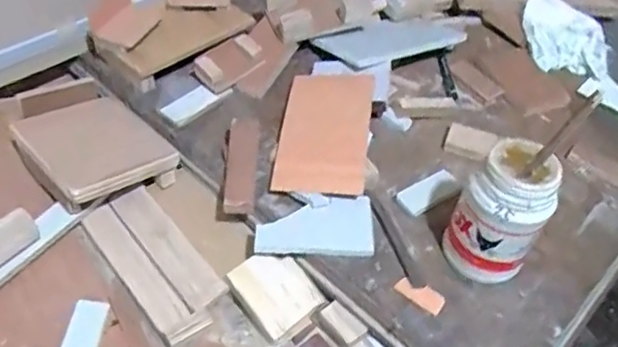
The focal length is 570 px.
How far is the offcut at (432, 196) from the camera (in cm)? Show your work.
Edge pixels: (402, 207), (455, 177)
True size: about 6.7 cm
Size in pixels = sqrt((455 - 402)^2 + (207 - 177)^2) = 61 px
Depth = focal length * true size / size in pixels = 570 * 6.7 / 61 = 62.6 cm
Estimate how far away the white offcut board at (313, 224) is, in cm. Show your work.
Edge pixels: (256, 225), (373, 225)
True size: about 12.1 cm
Size in pixels = 373 - 256 = 117 px
Depth = focal length * true size / size in pixels = 570 * 12.1 / 117 = 58.9 cm
